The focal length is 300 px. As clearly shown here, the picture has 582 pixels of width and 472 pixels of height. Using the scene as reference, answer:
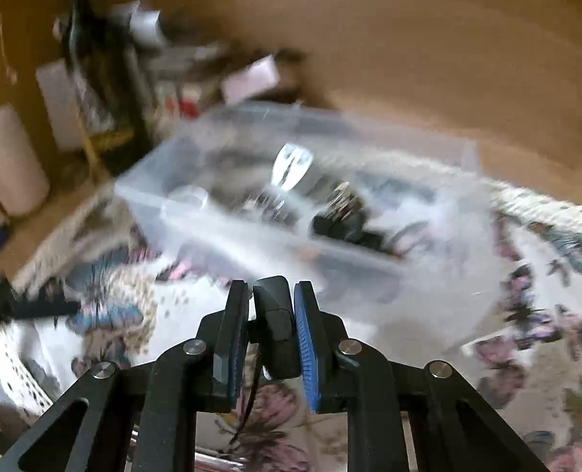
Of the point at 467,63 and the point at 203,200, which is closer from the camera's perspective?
the point at 203,200

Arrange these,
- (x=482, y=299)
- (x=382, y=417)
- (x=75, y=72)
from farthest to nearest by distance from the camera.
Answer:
(x=75, y=72) > (x=482, y=299) > (x=382, y=417)

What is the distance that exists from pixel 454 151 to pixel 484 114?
0.419 feet

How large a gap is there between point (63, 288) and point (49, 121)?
0.302 meters

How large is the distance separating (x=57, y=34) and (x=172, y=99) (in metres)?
0.241

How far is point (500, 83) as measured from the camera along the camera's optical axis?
0.251 m

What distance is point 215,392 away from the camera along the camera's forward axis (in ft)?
0.223

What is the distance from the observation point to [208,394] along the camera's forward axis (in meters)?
0.067

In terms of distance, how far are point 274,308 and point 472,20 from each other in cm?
35.2

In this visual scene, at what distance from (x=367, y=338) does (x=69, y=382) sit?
0.216 meters

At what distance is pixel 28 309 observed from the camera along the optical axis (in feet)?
0.423

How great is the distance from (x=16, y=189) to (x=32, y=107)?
131mm

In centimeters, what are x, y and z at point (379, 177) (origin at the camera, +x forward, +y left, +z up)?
(30.3, -9.5, 6.1)

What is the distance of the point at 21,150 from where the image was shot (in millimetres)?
254

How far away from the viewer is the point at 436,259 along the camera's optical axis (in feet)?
0.752

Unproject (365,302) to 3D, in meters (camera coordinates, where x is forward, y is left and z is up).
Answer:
(0.173, -0.045, -0.040)

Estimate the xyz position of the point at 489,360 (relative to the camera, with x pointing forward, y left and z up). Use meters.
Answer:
(0.162, -0.141, -0.090)

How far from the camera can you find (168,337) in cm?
18.7

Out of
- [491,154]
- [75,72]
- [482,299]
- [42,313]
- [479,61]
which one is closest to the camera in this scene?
[42,313]

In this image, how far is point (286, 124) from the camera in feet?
0.947

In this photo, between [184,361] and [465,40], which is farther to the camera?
[465,40]

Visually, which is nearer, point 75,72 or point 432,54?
point 75,72

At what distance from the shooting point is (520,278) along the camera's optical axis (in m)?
0.205
